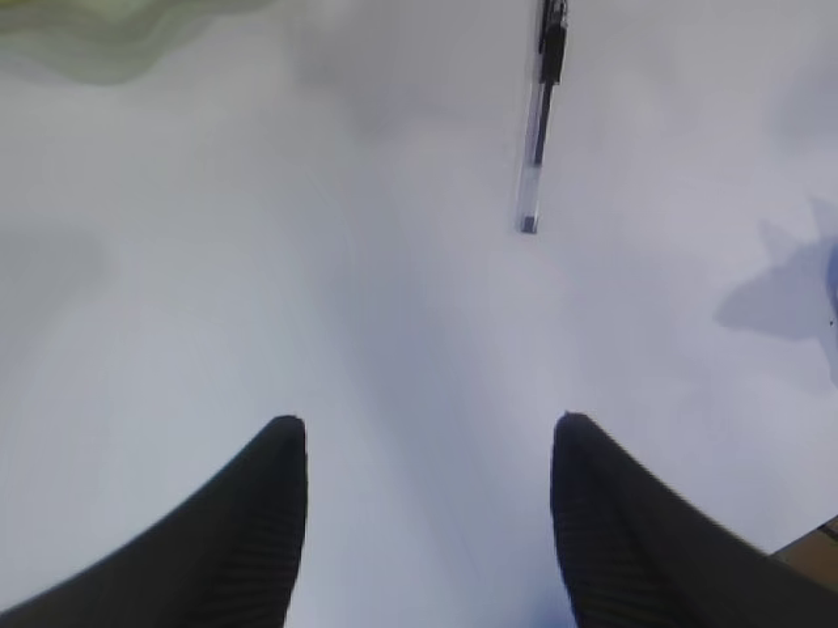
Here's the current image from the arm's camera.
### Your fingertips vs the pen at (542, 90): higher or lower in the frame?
Lower

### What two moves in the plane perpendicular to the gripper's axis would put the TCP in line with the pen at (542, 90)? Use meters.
Right: 0.06 m, up: 0.05 m

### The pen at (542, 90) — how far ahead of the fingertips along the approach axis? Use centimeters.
26 cm

